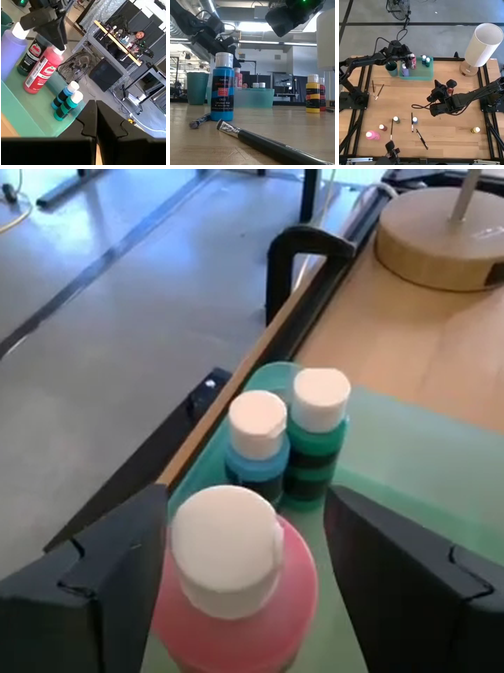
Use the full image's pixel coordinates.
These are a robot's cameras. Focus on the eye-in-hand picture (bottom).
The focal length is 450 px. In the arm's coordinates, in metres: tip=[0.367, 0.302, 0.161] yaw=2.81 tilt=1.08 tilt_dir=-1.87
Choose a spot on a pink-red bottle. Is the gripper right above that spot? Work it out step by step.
Pink-red bottle: at (233, 588)
Where the gripper would land: (245, 505)
Error right in the image ≈ -0.004 m
Error up in the image ≈ -0.019 m
Image right, in the arm's axes = (cos(yaw), sin(yaw)) = (cos(2.81), sin(2.81)) = (-0.946, 0.326)
Image up, in the arm's axes = (-sin(yaw), cos(yaw)) = (-0.326, -0.946)
Move = error right * image right + error up * image up = -0.004 * (-0.946, 0.326) + (-0.019) * (-0.326, -0.946) = (0.010, 0.017) m
Goal = tip + move = (0.367, 0.302) + (0.010, 0.017) = (0.377, 0.319) m
Distance to move = sqrt(0.010^2 + 0.017^2) = 0.01972 m
Lined up (within 0.02 m)? 0.01972 < 0.02, so yes
